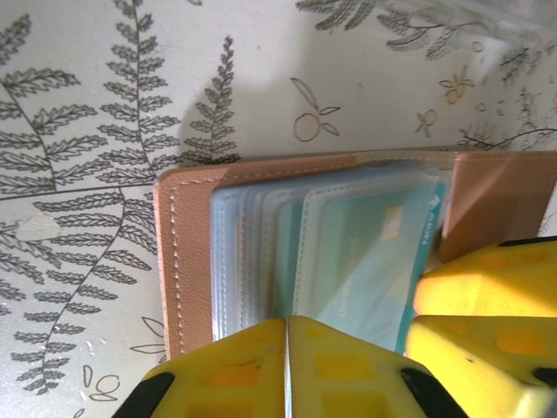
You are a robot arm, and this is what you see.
How far would the fingers have to move in a straight line to touch the wallet? Reply in plain English. I estimate 4.0 inches.
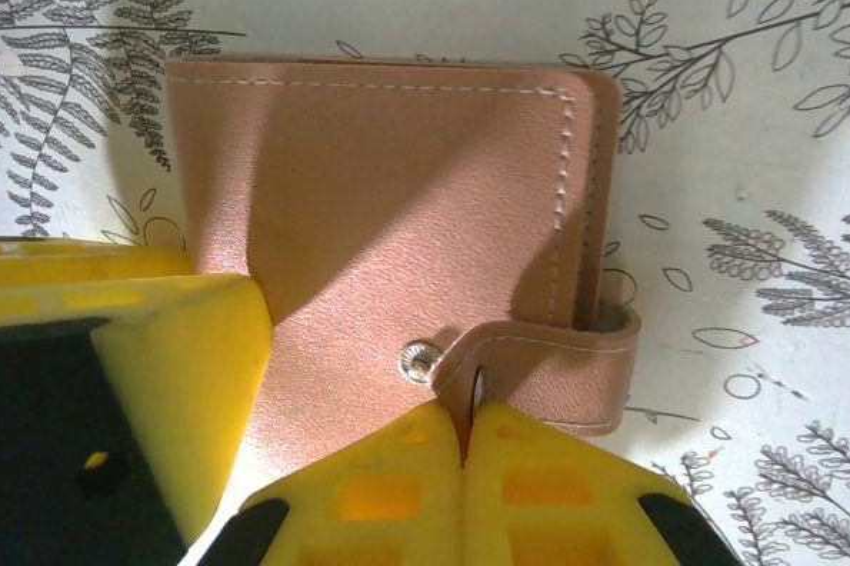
How far would the fingers have to move in a straight line to touch the card holder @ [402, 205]? Reply in plain English. I estimate 1.6 inches.
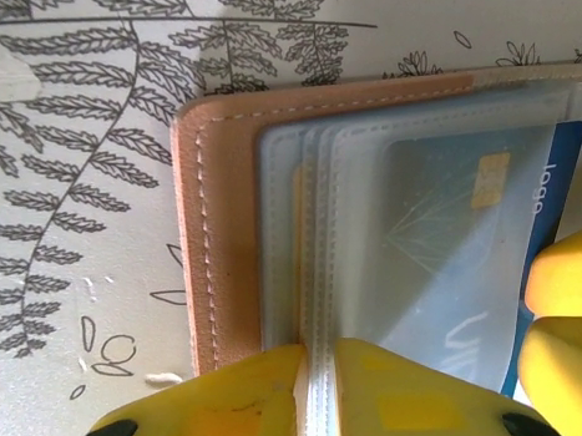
How far would the fingers have to move in a straight line to touch the blue-teal credit card @ [550, 194]? Reply in plain English. I estimate 2.6 inches.
